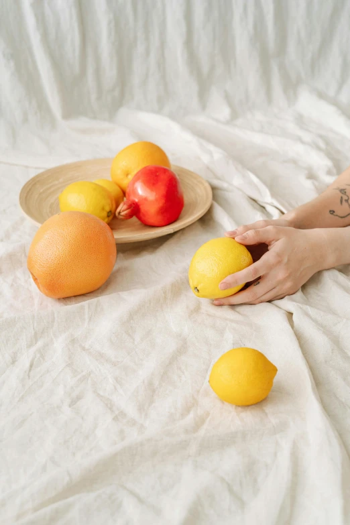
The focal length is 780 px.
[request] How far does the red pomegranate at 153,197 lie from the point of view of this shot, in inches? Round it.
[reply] Approximately 43 in.
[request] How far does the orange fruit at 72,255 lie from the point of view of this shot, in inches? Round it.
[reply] Approximately 38 in.
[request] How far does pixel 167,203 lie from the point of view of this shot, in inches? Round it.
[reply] Approximately 43 in.
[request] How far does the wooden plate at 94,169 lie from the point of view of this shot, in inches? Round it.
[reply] Approximately 51 in.
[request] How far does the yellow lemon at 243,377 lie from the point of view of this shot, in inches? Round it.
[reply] Approximately 32 in.
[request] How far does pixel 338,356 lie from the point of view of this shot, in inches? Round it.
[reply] Approximately 35 in.
